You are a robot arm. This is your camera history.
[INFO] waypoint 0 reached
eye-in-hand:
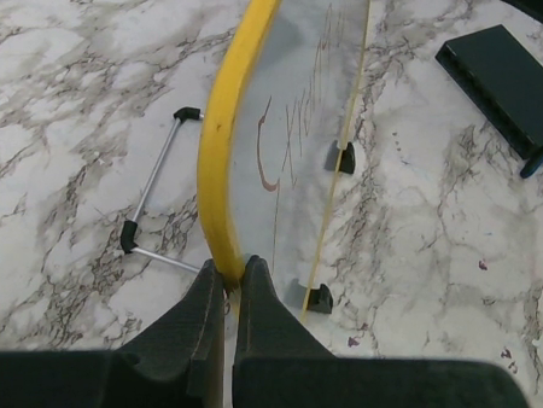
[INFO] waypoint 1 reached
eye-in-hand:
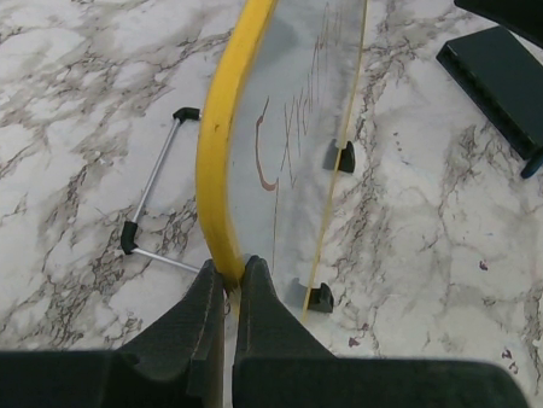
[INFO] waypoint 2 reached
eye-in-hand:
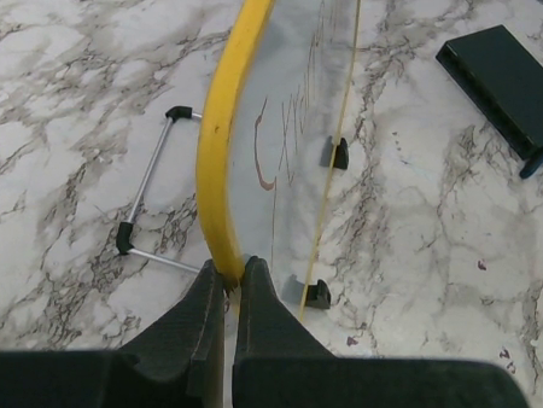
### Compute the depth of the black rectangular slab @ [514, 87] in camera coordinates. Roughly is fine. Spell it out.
Fifty-three centimetres

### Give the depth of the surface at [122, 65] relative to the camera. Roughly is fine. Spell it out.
Forty-five centimetres

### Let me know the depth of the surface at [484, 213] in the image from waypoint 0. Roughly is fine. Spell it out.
Forty-seven centimetres

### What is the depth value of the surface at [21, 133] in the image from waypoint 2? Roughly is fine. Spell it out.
Thirty-nine centimetres

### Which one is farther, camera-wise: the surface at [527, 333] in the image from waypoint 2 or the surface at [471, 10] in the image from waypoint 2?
The surface at [471, 10] in the image from waypoint 2

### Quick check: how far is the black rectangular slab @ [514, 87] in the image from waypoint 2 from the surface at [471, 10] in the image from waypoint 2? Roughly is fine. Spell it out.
Sixteen centimetres

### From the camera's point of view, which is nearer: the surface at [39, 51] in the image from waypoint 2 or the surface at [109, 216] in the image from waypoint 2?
The surface at [109, 216] in the image from waypoint 2

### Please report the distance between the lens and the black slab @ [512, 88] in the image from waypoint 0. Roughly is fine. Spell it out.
Fifty-three centimetres

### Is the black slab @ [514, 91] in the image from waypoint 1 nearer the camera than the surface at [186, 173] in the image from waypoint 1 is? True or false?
False

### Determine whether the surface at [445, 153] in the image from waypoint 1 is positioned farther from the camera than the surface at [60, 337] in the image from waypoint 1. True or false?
True

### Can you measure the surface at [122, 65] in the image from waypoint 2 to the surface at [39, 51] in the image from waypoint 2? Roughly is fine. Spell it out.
Eight centimetres

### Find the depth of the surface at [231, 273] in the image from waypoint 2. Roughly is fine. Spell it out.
Thirteen centimetres

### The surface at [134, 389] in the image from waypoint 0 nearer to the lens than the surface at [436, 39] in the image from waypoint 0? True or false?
True

